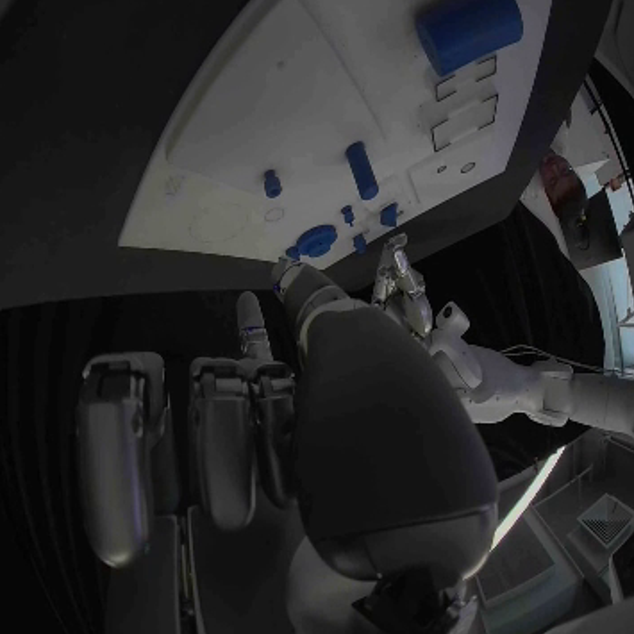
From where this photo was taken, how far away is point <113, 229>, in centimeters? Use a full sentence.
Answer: From where the picture was taken, point <113, 229> is about 16.6 centimeters away.
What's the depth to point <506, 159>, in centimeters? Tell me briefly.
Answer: The picture puts point <506, 159> at a depth of 26.9 centimeters.
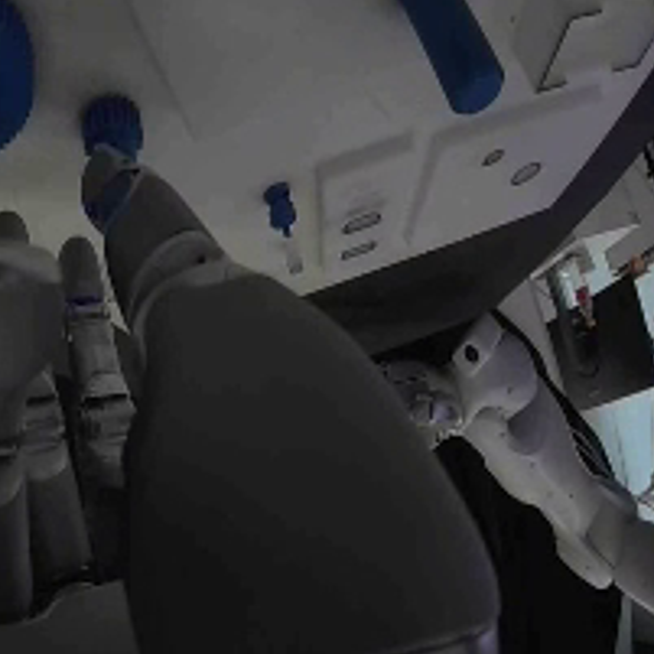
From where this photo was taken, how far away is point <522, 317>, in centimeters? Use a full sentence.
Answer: From where the picture was taken, point <522, 317> is about 160.9 centimeters away.
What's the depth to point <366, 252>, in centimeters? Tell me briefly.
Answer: The picture puts point <366, 252> at a depth of 31.4 centimeters.
